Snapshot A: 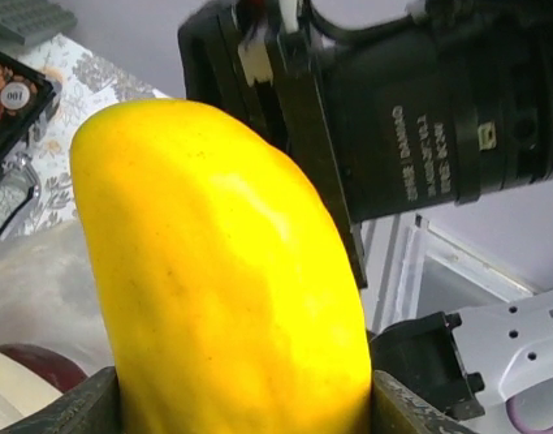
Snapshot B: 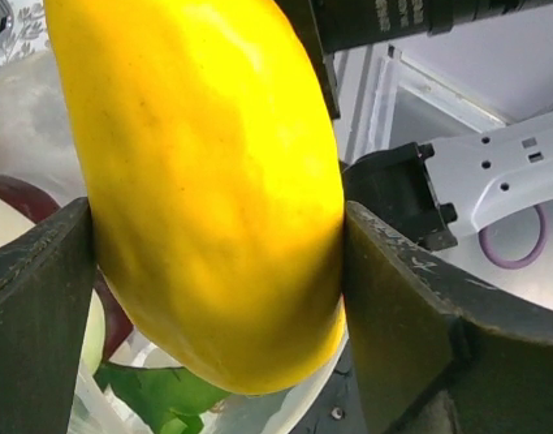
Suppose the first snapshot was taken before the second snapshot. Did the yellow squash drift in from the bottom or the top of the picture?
the bottom
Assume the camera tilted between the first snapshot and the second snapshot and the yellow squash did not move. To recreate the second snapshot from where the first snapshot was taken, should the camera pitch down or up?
down
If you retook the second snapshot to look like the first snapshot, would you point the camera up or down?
up
